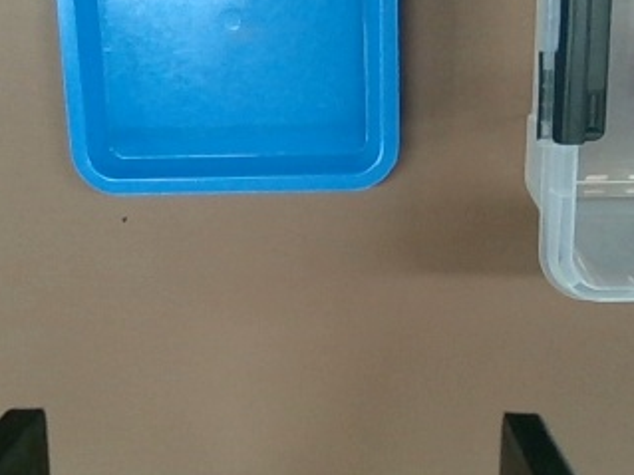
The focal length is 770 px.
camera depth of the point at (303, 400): 0.707 m
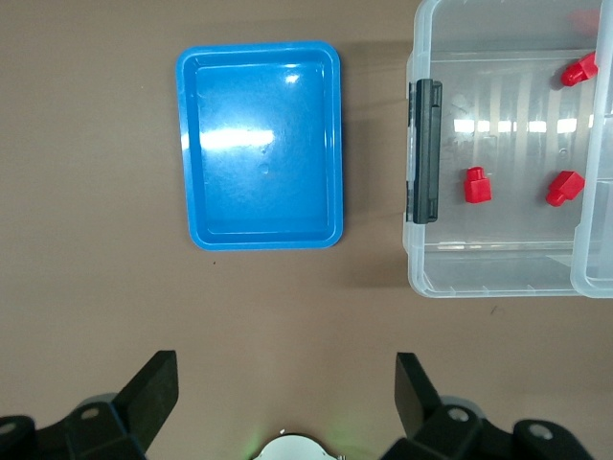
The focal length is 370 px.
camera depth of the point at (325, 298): 0.682 m
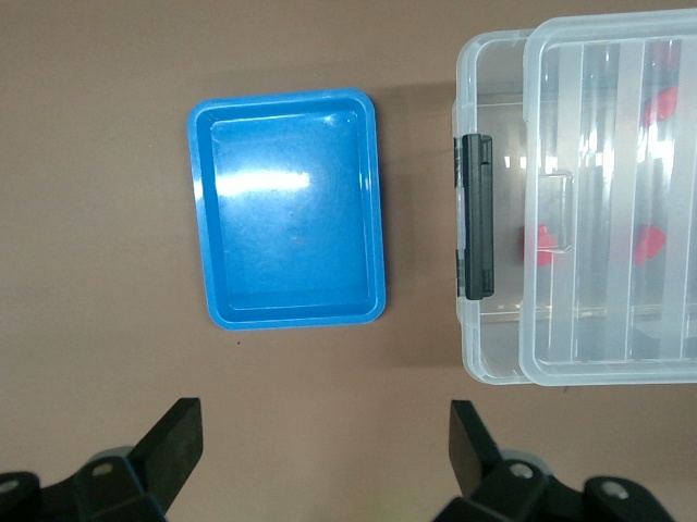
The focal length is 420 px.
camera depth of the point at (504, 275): 0.633 m
